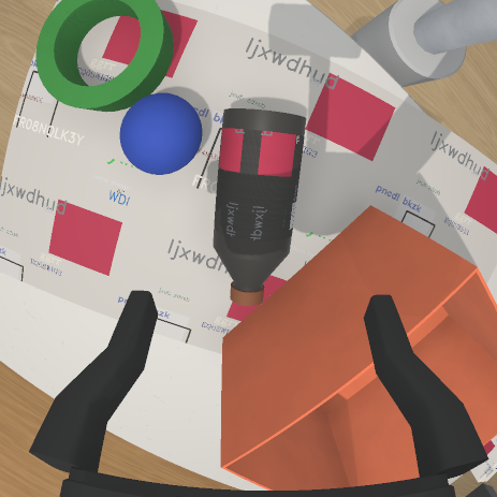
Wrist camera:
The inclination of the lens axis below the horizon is 72 degrees.
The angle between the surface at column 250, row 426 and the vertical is 0 degrees.
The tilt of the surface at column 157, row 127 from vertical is 80 degrees.
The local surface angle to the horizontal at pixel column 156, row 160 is 39 degrees.
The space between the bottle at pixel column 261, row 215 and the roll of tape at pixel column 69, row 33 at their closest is 64 millimeters.
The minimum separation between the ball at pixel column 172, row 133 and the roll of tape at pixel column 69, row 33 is 7 millimeters.
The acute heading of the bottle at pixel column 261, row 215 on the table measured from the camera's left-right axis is 85 degrees.
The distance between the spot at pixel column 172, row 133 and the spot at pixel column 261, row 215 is 88 millimeters.
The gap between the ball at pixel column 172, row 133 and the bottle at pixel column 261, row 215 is 15 millimeters.
